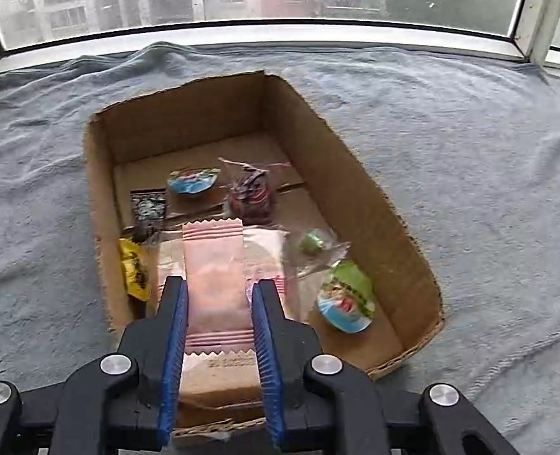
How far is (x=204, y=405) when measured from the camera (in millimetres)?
187

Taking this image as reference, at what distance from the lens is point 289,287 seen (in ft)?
0.761

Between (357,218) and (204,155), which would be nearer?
(357,218)

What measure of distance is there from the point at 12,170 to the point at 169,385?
35.6 cm

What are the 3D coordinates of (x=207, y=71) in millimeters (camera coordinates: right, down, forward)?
(-84, -188, 439)

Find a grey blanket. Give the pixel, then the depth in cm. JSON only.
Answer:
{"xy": [531, 203], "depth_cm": 33.8}

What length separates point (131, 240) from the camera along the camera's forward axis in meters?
0.276

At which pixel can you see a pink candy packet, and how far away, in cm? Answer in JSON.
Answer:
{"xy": [214, 292], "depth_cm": 12.0}

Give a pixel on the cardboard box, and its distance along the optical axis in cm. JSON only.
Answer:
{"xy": [372, 197], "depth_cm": 25.2}

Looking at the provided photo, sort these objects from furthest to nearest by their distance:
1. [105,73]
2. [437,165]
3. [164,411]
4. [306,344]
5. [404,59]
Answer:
[404,59]
[105,73]
[437,165]
[306,344]
[164,411]

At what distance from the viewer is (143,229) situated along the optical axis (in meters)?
0.274

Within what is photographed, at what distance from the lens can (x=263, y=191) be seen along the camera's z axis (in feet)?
0.900

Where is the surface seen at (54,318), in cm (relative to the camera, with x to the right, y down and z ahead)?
(-15.5, 6.8, 23.7)

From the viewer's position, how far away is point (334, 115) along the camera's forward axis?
39.7cm

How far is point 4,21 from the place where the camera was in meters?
0.393

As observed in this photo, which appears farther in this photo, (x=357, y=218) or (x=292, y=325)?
(x=357, y=218)

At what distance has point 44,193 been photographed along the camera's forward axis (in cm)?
30.5

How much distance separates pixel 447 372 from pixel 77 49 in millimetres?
554

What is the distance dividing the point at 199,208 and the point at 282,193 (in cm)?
6.9

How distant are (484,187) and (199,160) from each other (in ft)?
0.898
